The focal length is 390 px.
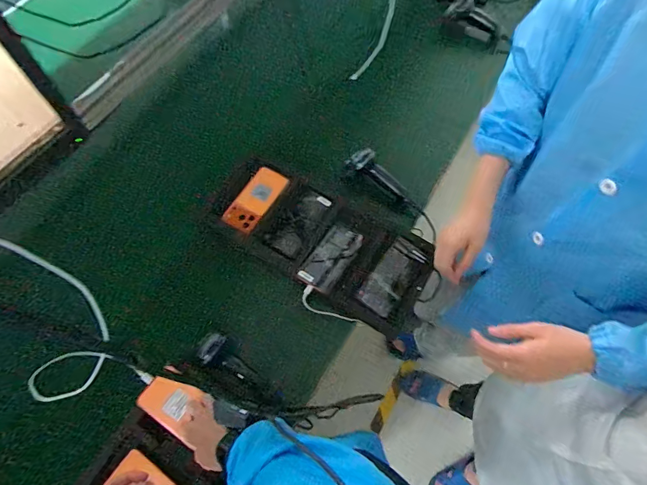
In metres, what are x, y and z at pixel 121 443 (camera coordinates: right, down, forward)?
(-0.335, 0.333, 0.649)

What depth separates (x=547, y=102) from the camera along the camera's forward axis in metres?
0.59

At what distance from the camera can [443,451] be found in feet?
4.10

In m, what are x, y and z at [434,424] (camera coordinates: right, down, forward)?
(0.362, 0.595, 1.285)

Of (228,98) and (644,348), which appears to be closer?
(644,348)

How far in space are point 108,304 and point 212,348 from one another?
0.617ft

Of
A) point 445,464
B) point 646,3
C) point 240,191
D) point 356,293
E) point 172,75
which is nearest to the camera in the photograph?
point 646,3

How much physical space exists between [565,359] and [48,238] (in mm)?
682

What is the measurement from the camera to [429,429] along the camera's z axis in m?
1.28

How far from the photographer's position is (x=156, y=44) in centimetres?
53.2

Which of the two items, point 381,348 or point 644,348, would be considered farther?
point 381,348

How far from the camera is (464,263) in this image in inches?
26.29

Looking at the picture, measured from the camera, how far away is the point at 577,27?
505 mm

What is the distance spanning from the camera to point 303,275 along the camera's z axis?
78.0 cm

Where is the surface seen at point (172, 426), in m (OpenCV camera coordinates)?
(-0.243, 0.297, 0.632)

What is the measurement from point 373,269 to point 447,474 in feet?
2.72

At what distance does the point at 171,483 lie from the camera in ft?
2.02

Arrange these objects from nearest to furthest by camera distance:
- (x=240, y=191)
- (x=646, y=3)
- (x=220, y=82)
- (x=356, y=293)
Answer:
(x=646, y=3), (x=220, y=82), (x=356, y=293), (x=240, y=191)

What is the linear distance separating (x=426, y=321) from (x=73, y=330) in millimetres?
1086

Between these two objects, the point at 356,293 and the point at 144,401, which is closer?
the point at 144,401

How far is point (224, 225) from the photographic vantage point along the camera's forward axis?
2.692ft

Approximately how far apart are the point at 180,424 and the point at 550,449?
56.3 centimetres

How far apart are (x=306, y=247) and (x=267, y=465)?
48.6 cm
